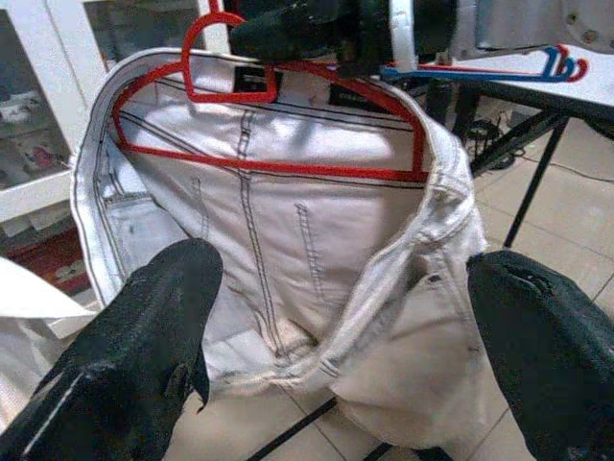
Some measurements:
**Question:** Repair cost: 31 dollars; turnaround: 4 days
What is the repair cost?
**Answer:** The repair cost is 31 dollars.

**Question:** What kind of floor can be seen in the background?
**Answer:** A light tiled floor

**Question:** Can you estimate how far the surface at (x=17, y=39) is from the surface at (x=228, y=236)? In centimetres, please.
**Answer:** 67.6 cm.

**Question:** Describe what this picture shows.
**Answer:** A pair of pale trousers is held open in front of the camera between two dark gripper fingers, with a red hanger at the waist and a tiled room behind.

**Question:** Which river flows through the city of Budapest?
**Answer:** The Danube flows through Budapest.

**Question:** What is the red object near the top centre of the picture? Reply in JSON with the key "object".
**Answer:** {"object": "clothes hanger"}

